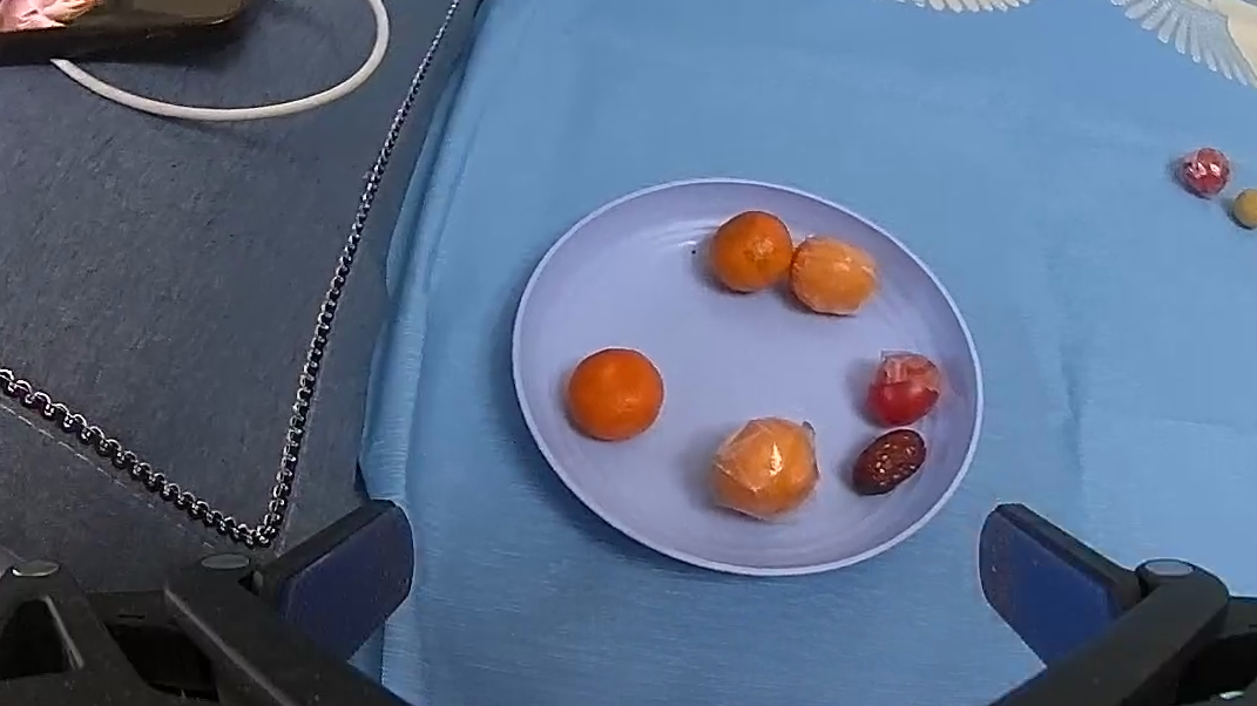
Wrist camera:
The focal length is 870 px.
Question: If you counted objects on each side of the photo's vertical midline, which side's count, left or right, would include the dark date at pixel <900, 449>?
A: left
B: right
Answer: B: right

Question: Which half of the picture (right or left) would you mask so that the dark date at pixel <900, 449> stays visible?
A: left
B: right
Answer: A: left

